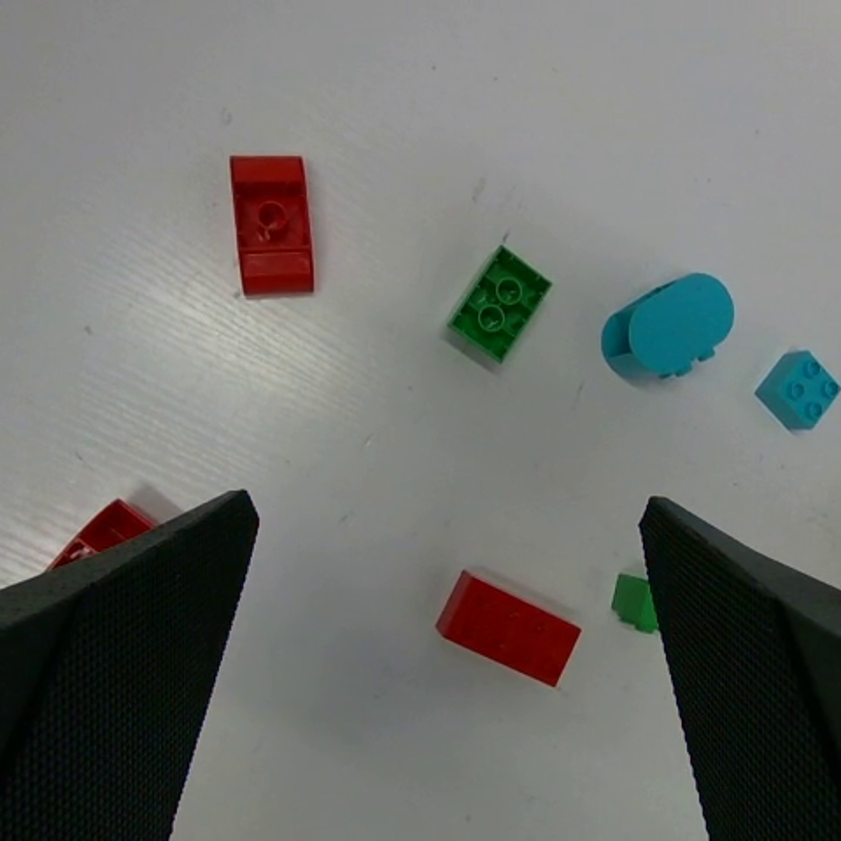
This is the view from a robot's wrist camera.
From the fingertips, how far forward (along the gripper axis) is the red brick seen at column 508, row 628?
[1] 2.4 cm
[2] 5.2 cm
2
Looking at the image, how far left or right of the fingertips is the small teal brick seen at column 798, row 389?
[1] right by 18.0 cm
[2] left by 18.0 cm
1
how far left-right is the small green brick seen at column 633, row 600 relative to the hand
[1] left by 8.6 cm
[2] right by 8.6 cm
2
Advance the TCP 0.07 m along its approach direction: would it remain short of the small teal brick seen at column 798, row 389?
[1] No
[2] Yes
2
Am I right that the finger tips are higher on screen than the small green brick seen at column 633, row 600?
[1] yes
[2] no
1
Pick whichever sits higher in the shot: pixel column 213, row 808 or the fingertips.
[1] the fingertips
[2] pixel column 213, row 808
1
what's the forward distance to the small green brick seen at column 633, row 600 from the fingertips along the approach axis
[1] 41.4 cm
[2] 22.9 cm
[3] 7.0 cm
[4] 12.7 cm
3
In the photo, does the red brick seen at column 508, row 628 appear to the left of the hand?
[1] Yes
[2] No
2
